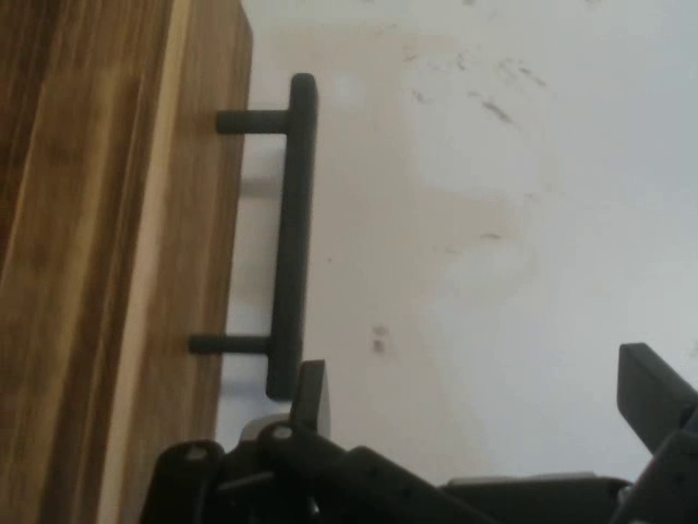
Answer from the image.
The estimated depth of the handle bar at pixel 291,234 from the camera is 13 inches.
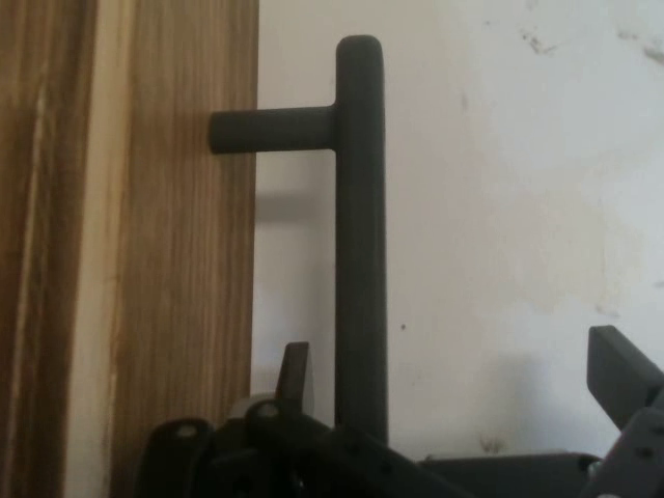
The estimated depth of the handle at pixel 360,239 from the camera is 7 inches.
